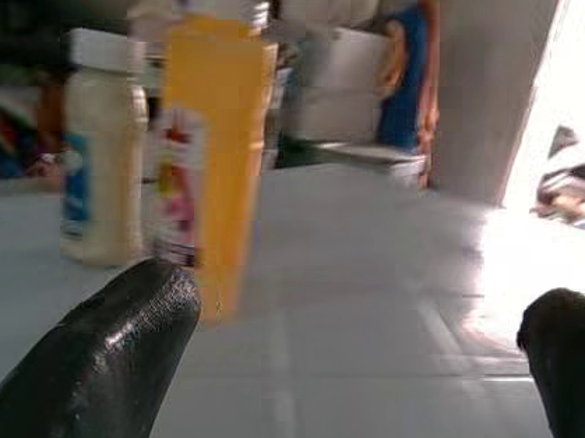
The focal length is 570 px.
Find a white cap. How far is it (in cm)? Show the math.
Location: (105, 50)
Edge pixels: (72, 45), (142, 57)
Size in the image = sqrt((142 - 72)^2 + (57 - 45)^2) = 71 px
True size ≈ 4.2 cm
Depth = focal length * true size / size in the image = 570 * 4.2 / 71 = 33.7 cm
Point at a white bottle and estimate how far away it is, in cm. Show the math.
Location: (105, 106)
Edge pixels: (101, 264), (107, 34)
Size in the image = sqrt((107 - 101)^2 + (264 - 34)^2) = 230 px
True size ≈ 14.2 cm
Depth = focal length * true size / size in the image = 570 * 14.2 / 230 = 35.2 cm
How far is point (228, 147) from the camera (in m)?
0.292
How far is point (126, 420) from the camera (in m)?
0.075
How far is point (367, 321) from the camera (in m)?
0.380
